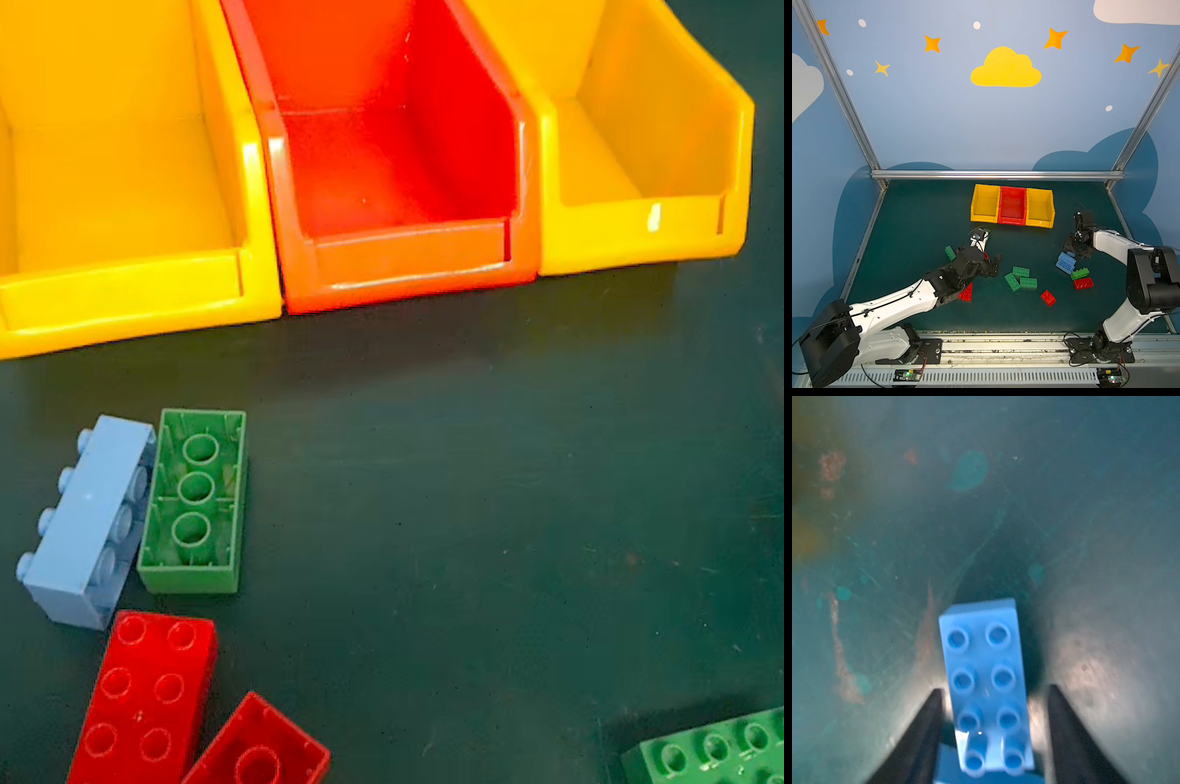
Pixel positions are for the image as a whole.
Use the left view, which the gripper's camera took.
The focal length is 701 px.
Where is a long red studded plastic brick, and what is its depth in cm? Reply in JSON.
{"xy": [139, 734], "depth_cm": 21.1}
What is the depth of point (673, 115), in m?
0.383
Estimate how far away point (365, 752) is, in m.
0.237
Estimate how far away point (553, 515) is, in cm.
29.6
